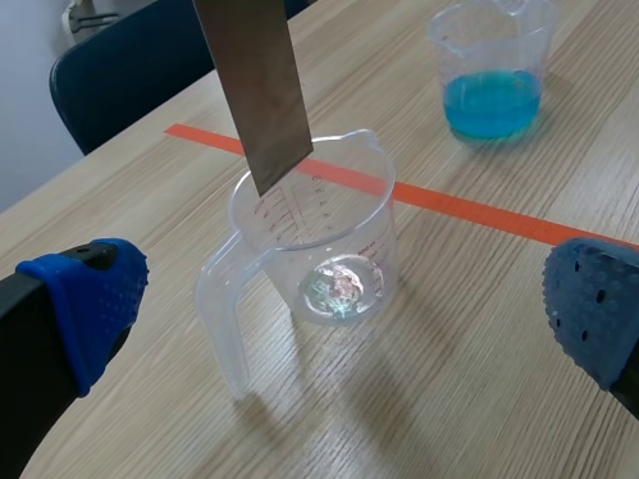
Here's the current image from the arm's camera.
depth excess of pixel x=630, y=190 over pixel x=489, y=474 (mm): 107
depth reading for pixel x=357, y=316 (mm): 306
more distant: pixel x=99, y=17 or pixel x=421, y=182: pixel x=99, y=17
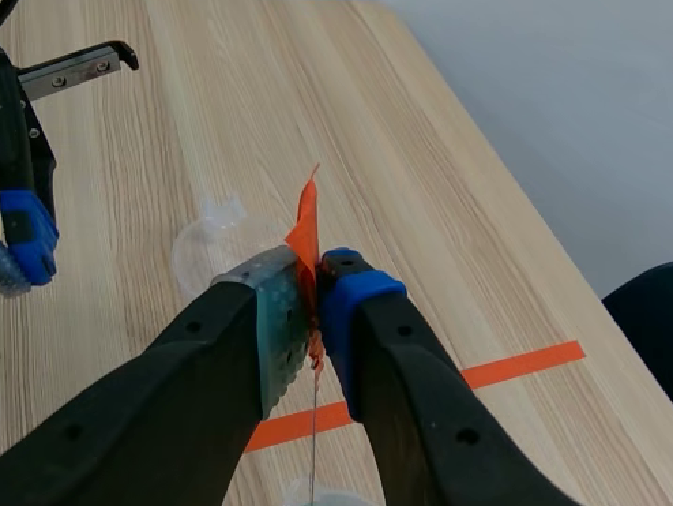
depth excess of pixel x=660, y=255 over pixel x=228, y=214 (mm): 526
depth reading for pixel x=514, y=221 (mm): 622
more distant: pixel x=190, y=153 or pixel x=116, y=426: pixel x=190, y=153
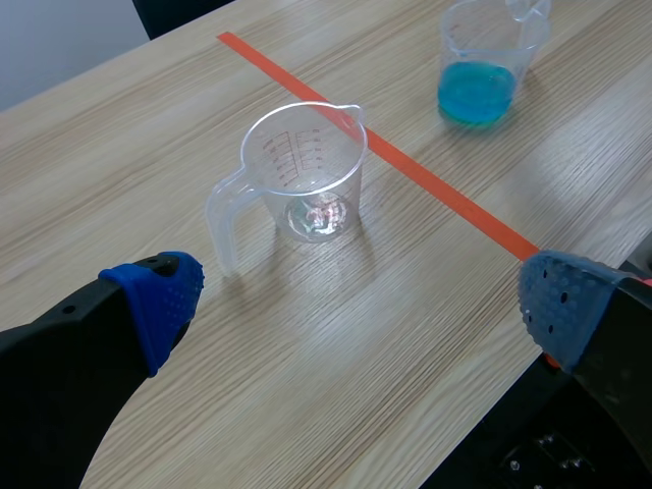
depth excess of pixel x=579, y=68 over pixel x=561, y=327 (mm): 354
depth reading for pixel x=406, y=258 (mm): 337
more distant: pixel x=253, y=385 or pixel x=177, y=183: pixel x=177, y=183
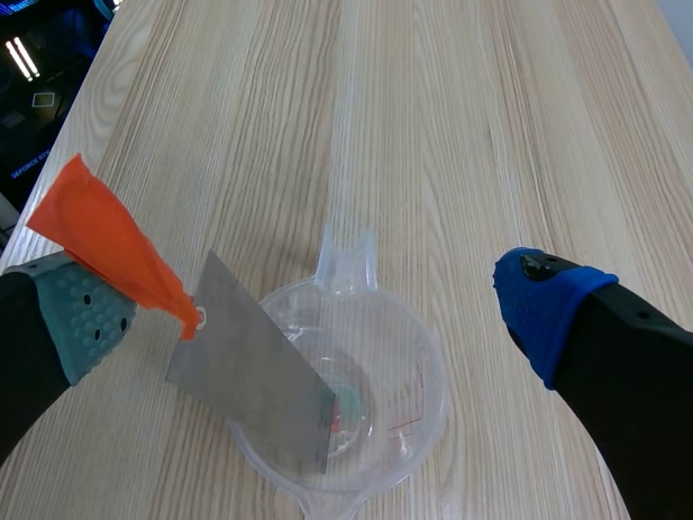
depth excess of pixel x=667, y=98 over pixel x=256, y=474 (mm): 198
depth reading for pixel x=640, y=334 (mm): 70
more distant: pixel x=428, y=274 or pixel x=12, y=83: pixel x=12, y=83
